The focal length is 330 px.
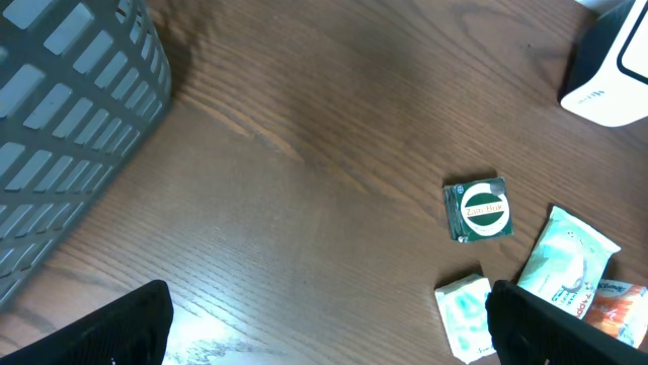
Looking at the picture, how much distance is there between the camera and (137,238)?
313mm

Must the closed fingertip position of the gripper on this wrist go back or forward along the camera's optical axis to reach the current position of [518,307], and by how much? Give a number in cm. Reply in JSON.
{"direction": "back", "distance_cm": 1.7}

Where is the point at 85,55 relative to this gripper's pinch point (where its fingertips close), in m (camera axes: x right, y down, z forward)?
(-0.128, -0.102, 0.079)

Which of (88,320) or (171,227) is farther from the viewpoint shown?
(171,227)

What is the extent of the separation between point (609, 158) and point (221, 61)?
0.48 meters

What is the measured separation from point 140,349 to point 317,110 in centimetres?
29.9

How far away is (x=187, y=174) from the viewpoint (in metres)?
0.33

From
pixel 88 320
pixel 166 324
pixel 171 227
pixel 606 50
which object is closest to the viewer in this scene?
pixel 88 320

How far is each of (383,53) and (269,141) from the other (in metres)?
0.17

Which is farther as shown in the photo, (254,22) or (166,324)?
(254,22)

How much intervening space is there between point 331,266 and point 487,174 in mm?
209

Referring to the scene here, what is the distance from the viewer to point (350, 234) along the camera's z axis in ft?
1.14

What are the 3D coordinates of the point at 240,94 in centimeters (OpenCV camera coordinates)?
(-8.9, -9.2, 34.4)

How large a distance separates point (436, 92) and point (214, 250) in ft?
0.98

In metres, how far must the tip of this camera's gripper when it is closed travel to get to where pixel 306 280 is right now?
0.25

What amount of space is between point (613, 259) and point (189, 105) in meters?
0.52

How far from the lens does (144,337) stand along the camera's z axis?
0.279ft

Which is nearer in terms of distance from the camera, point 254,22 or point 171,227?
point 171,227

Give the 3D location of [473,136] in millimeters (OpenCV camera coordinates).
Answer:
(172, -55, 382)

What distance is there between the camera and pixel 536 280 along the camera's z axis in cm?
34.6

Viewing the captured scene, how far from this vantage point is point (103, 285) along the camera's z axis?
30.4 centimetres

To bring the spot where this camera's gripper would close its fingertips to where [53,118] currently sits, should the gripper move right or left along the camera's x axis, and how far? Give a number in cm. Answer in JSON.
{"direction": "left", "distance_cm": 15.0}

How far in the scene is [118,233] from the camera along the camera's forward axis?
1.020 ft

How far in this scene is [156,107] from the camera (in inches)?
11.76

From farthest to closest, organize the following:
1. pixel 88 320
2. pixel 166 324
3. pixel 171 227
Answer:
pixel 171 227, pixel 166 324, pixel 88 320

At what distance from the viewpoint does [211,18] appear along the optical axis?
0.35 m

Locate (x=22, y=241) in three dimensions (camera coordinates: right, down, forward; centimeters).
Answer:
(-21.7, 4.2, 23.3)
